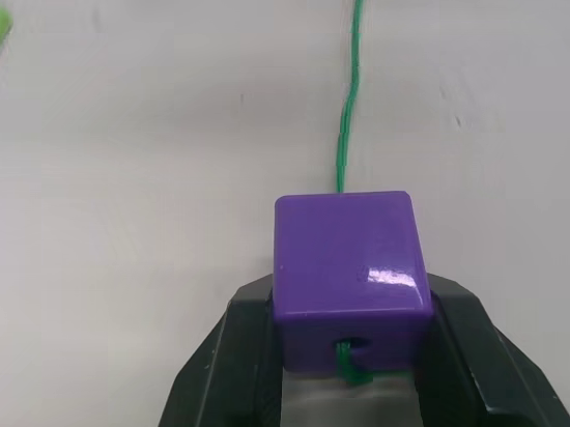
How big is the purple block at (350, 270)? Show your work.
Physical span ≈ 3.5 cm
Edge pixels: (347, 194), (355, 363)
Span in the image = sqrt((355 - 347)^2 + (363 - 194)^2) = 169 px
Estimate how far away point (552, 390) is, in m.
0.06
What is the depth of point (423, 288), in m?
0.07
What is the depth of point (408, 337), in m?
0.08
